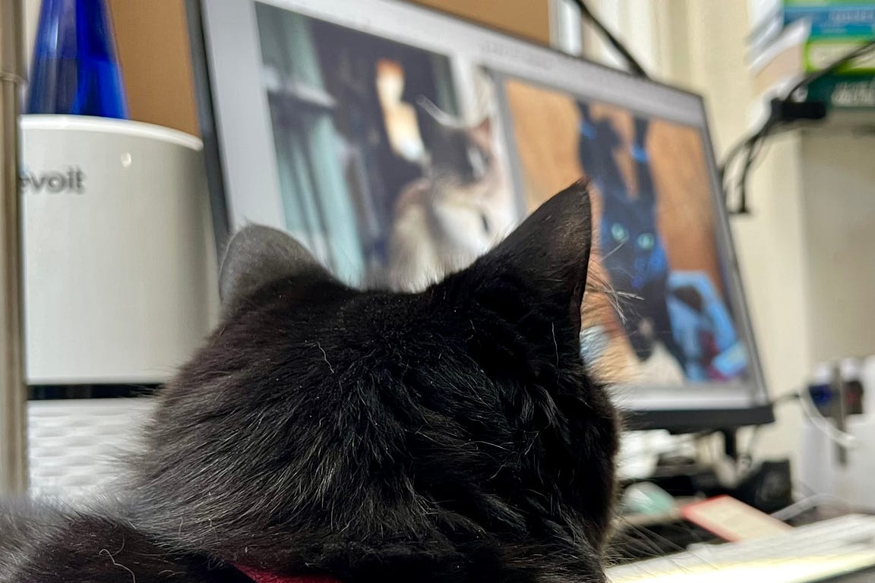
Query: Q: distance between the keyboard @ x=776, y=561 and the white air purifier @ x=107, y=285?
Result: Around 52.2 centimetres
